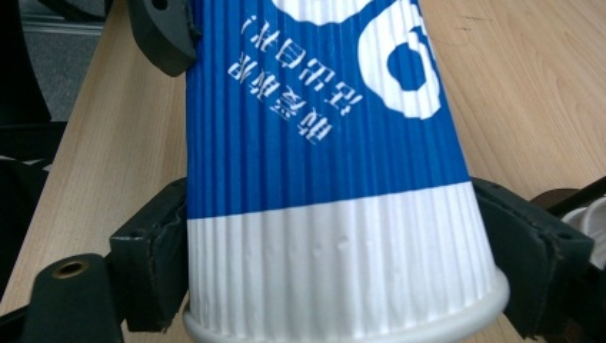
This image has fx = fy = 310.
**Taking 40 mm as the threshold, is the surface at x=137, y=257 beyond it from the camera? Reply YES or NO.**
YES

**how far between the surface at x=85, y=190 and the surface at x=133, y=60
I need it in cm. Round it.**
10

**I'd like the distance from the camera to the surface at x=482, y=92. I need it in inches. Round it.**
9

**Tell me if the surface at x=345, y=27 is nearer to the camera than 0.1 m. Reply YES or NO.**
YES

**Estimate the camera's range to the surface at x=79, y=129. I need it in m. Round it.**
0.17

